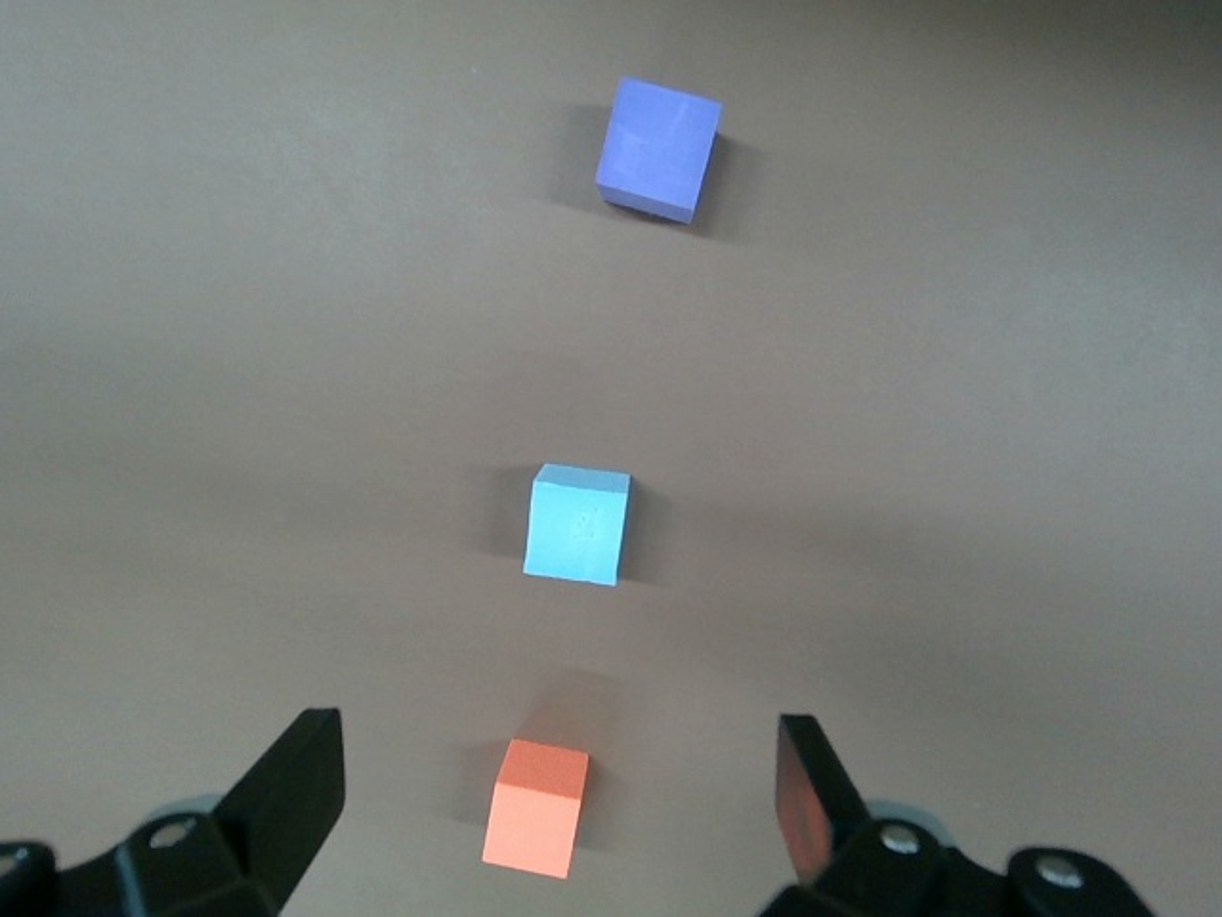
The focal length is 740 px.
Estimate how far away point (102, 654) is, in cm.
56.2
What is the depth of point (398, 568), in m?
0.538
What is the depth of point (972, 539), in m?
0.512
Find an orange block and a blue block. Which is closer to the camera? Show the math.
Orange block: at (541, 784), depth ~ 51.6 cm
Blue block: at (663, 128), depth ~ 41.9 cm
Comparison: 41.9 < 51.6
Closer: blue block
